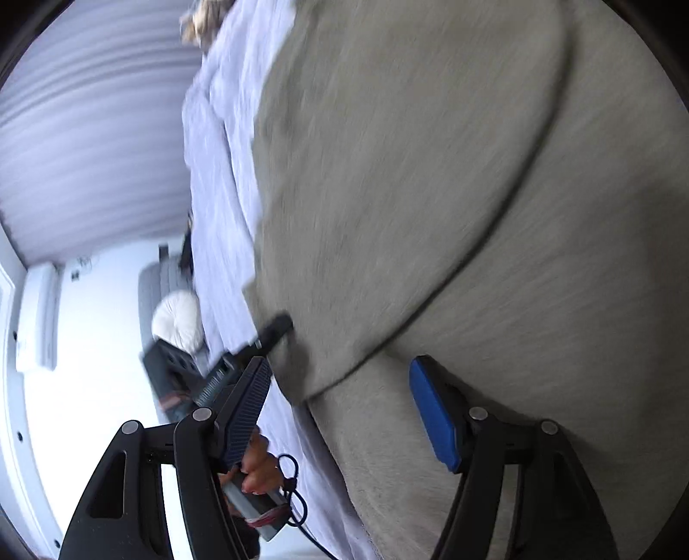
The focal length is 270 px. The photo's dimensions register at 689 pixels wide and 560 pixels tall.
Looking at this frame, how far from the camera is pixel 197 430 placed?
0.214 ft

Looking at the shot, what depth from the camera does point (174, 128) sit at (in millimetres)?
1151

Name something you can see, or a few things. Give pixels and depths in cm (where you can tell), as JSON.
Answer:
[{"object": "sweater", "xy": [473, 173]}, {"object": "white round cushion", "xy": [179, 318], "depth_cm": 123.1}]

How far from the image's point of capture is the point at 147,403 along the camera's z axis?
1187mm

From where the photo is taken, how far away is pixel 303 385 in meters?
0.213

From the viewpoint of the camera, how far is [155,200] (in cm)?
151.7

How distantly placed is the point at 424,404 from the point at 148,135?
6.065 feet

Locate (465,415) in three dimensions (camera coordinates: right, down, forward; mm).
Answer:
(42, 40, 74)

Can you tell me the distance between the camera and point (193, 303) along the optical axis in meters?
1.257

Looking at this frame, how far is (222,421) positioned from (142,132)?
1.811 metres

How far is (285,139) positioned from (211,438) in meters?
0.173

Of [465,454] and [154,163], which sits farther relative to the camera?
[154,163]

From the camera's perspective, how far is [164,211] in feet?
5.416

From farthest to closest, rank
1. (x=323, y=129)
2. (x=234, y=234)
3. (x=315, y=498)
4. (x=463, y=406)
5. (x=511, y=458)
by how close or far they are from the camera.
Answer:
(x=234, y=234) → (x=315, y=498) → (x=323, y=129) → (x=463, y=406) → (x=511, y=458)

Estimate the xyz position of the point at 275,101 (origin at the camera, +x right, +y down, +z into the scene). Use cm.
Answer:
(-4.5, -13.7, 14.9)

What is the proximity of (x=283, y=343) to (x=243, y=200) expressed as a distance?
0.178 m

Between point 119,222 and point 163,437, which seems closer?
point 163,437

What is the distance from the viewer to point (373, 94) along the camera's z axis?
86 mm
